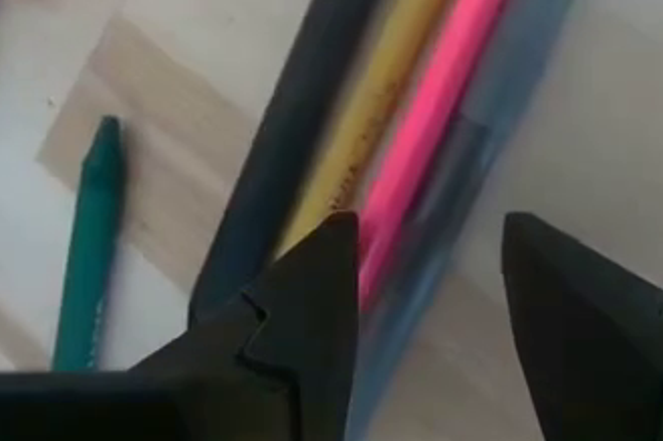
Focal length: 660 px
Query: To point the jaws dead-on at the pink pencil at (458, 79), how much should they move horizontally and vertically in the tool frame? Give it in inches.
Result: Right by 0 inches and up by 1 inch
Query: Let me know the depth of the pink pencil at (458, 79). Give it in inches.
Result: 4 inches
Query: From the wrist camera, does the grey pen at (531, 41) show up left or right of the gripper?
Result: Right
